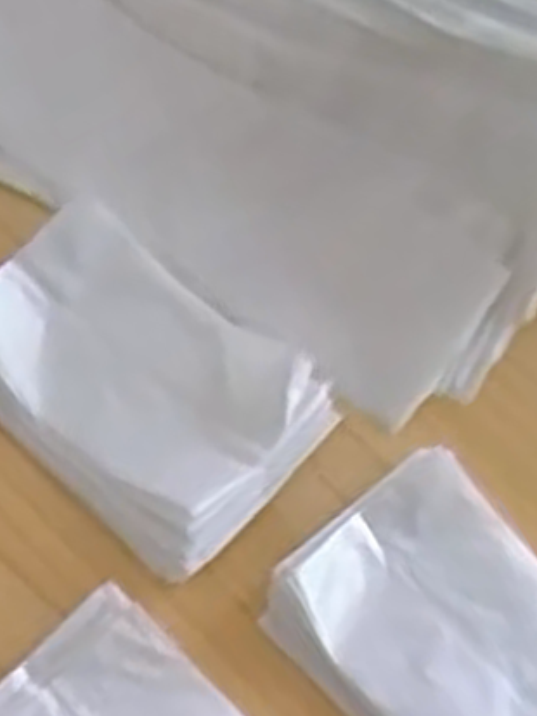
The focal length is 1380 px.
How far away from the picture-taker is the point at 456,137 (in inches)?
21.13

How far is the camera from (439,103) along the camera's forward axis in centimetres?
53.8

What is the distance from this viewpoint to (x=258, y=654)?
479mm

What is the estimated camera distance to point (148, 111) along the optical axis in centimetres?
55.9

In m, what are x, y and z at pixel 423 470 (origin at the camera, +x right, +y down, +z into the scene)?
(0.055, 0.039, 0.500)

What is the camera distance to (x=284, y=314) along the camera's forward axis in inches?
21.59

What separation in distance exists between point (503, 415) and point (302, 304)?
0.088m

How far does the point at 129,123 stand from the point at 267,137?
5.7cm

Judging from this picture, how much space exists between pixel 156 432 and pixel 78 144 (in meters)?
0.130

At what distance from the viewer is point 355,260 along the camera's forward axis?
0.545m

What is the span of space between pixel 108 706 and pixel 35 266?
0.543ft

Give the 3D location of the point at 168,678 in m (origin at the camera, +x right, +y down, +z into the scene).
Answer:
(-0.033, 0.104, 0.462)

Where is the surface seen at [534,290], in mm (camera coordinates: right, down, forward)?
(101, -26, 535)

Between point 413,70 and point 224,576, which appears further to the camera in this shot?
point 413,70

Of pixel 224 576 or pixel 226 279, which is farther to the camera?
pixel 226 279

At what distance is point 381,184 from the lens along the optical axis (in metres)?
0.545

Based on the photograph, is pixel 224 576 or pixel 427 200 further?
pixel 427 200

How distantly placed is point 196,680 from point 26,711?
0.056 meters

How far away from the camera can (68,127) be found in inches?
21.94

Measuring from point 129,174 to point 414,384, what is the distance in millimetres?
143

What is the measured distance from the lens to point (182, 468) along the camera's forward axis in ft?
1.629
